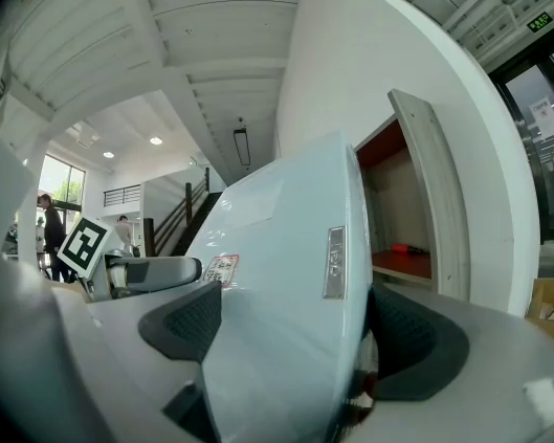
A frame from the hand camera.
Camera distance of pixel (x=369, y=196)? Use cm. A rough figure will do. around 42 cm
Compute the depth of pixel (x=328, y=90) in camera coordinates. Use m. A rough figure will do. around 0.60 m
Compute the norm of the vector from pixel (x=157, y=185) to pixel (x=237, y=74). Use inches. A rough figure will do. around 124 in
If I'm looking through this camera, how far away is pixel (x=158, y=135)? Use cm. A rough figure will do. around 493 cm
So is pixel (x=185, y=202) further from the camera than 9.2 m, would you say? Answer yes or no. no
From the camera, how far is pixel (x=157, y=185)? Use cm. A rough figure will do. around 333 cm
